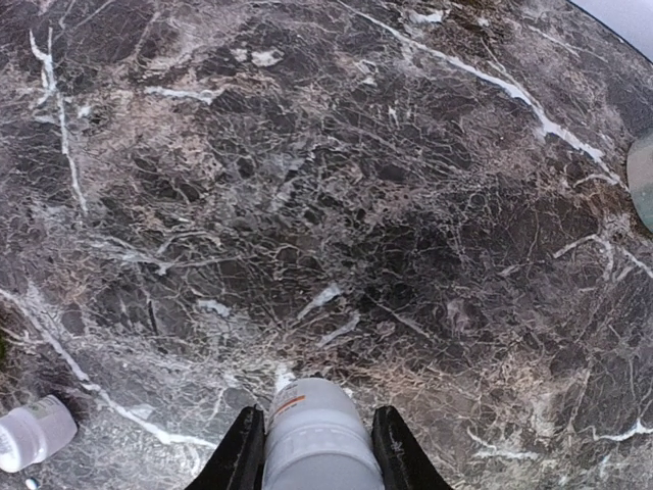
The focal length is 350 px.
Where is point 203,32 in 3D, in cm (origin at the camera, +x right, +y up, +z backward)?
(-6.5, 12.3, -16.9)

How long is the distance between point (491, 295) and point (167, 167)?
17.5cm

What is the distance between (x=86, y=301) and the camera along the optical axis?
151mm

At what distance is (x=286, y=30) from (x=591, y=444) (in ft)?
1.057

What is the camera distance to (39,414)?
12.0 cm

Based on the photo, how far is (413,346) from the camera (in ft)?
0.517

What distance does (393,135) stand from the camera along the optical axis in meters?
0.167

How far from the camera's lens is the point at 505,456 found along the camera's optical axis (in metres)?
0.154

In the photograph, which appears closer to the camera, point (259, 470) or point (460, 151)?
point (259, 470)

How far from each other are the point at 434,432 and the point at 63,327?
0.201 metres

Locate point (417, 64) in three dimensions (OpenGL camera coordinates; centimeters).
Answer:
(5.6, 10.1, -17.3)

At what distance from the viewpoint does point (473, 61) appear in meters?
0.176

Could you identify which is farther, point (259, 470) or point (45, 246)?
point (45, 246)

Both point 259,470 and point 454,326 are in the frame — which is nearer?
point 259,470

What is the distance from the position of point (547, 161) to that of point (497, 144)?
0.120 feet

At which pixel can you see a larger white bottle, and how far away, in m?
(315, 439), 0.075 m

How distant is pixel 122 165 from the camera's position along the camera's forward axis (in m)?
0.159

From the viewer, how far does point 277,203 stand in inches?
6.35
